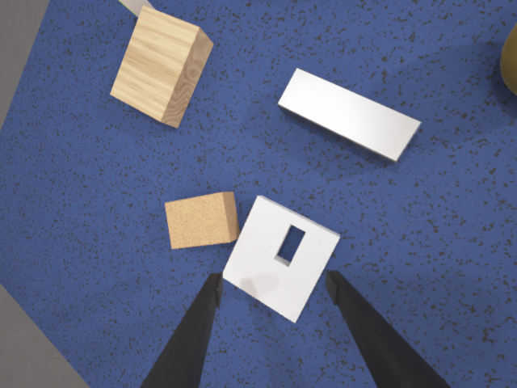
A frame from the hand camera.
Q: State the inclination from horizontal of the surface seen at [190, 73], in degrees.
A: 90 deg
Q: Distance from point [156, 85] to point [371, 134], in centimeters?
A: 16.1 centimetres
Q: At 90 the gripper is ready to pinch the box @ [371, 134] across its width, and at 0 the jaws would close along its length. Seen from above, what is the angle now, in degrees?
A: 31 deg
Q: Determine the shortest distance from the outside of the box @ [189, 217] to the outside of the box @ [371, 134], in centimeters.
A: 7.1 centimetres
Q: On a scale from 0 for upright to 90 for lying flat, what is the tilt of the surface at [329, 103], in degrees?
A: 90 deg
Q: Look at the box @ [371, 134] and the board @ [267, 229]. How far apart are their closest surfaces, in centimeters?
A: 5.7 centimetres
